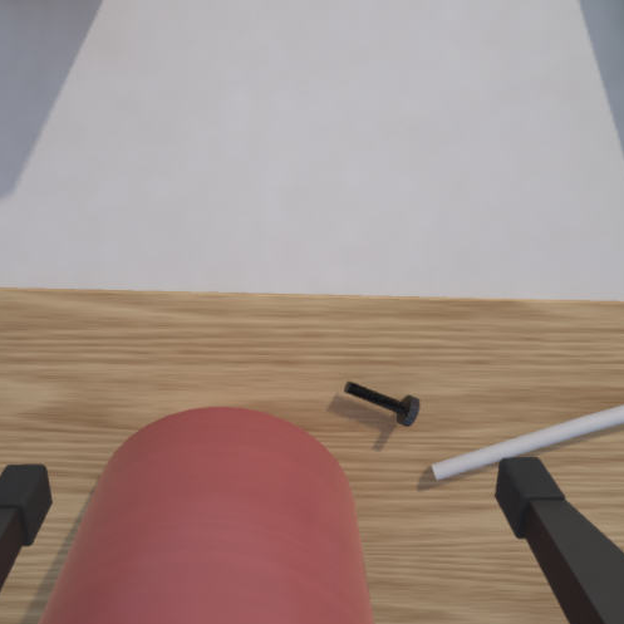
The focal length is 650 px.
Q1. Can you confirm the bolt at [383, 401] lies to the right of the end effector? Return JSON.
A1. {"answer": true}

Q2. Can you confirm pixel [414, 548] lies to the right of the end effector? Return JSON.
A2. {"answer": true}

Q3. Can you confirm pixel [519, 317] lies to the right of the end effector? Return JSON.
A3. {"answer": true}

Q4. To aim the TCP right at pixel [414, 548], is that up or down in the image? Return JSON.
A4. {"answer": "down"}

Q5. Camera-to-bolt at [383, 401] range in m? Return JSON.
A5. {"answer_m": 0.201}

